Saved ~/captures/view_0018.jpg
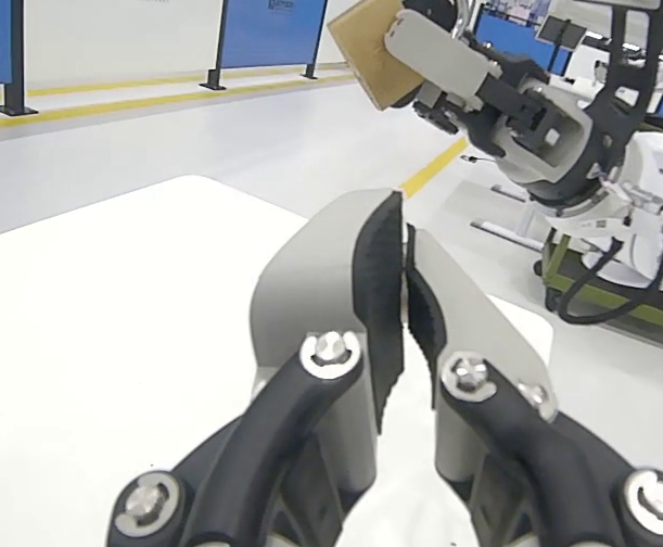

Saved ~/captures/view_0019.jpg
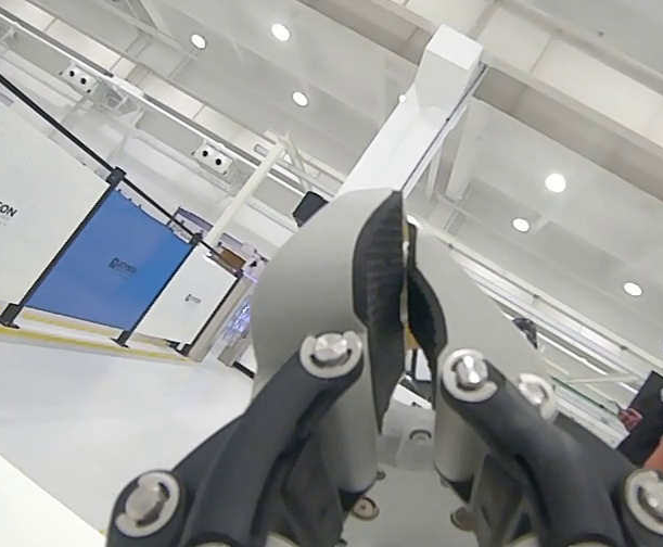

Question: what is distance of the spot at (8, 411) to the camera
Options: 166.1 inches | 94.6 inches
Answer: 94.6 inches

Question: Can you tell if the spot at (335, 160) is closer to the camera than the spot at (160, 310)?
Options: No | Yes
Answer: No

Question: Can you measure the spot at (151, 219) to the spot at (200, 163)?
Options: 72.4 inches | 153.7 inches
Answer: 153.7 inches

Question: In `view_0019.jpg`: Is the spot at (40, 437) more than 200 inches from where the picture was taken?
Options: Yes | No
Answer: No

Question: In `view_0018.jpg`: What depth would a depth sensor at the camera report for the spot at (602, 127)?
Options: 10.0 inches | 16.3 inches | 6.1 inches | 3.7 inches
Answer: 10.0 inches

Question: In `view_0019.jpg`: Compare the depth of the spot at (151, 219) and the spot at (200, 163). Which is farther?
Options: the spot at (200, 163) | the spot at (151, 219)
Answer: the spot at (200, 163)

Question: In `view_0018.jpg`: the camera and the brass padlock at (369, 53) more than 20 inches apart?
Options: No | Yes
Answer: No

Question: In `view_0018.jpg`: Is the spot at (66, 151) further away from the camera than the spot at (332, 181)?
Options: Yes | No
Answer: No

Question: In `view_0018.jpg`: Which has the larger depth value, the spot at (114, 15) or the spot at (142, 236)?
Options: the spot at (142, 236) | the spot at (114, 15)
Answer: the spot at (114, 15)

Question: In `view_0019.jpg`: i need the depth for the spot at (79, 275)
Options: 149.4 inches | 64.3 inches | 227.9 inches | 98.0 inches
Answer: 149.4 inches

